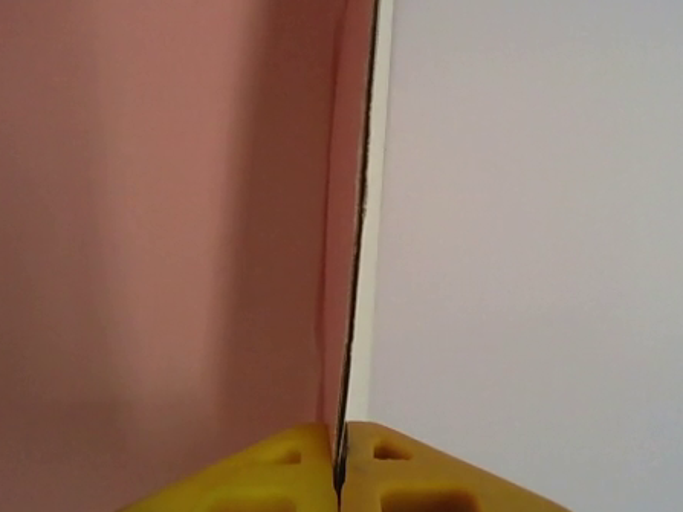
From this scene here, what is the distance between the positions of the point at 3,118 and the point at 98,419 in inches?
2.79

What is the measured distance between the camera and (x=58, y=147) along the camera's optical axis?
0.133 metres

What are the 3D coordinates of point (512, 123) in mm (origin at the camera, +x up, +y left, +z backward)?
(106, -137, -474)

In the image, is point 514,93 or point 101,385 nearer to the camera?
point 101,385

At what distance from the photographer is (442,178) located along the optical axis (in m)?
0.502

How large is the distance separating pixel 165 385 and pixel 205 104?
2.49 inches

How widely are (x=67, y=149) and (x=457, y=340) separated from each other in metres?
0.424

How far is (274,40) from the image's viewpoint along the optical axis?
0.139 m

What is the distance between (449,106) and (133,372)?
41.6 cm

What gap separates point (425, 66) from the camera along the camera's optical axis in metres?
0.496

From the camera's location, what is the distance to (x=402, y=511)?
2.94 inches

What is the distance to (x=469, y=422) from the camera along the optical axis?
20.41 inches

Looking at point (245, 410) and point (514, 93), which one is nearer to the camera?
point (245, 410)

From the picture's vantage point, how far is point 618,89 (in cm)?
44.1

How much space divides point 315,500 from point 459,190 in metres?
0.447

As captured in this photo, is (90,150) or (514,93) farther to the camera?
(514,93)

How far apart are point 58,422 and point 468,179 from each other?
0.415 meters

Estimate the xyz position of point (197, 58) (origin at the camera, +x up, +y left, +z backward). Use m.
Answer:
(0.046, 0.034, -0.137)

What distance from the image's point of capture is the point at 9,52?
0.442 ft

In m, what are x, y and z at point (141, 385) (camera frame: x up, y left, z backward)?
(-0.027, 0.042, -0.126)

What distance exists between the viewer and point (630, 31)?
433 mm
